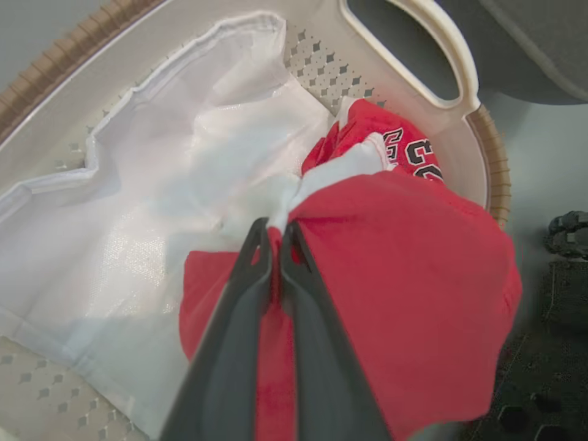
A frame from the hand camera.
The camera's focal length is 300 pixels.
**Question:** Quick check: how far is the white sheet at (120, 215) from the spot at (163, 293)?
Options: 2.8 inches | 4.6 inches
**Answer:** 2.8 inches

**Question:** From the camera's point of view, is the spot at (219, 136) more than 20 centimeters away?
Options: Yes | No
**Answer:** Yes

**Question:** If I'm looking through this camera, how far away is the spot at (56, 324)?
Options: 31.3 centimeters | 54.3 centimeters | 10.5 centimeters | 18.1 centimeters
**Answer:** 18.1 centimeters

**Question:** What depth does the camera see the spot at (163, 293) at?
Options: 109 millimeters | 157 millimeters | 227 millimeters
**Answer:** 227 millimeters

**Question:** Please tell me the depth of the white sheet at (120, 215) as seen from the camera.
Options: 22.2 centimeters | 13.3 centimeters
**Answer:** 22.2 centimeters

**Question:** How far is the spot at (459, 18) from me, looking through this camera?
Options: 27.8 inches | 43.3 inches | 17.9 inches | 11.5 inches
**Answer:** 11.5 inches

